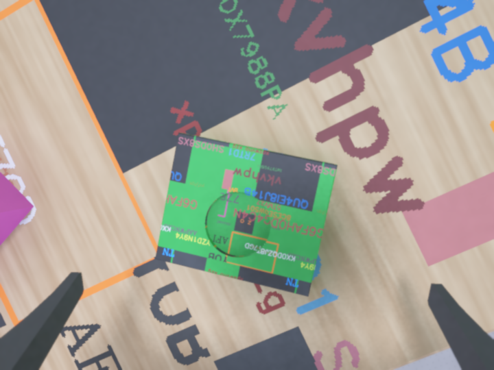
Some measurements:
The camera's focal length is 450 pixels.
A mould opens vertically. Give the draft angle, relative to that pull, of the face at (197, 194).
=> 90 deg
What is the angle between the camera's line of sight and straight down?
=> 10 deg
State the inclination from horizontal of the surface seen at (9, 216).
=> 90 deg
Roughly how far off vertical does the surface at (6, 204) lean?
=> 0 deg
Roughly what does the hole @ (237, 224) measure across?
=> 2.8cm
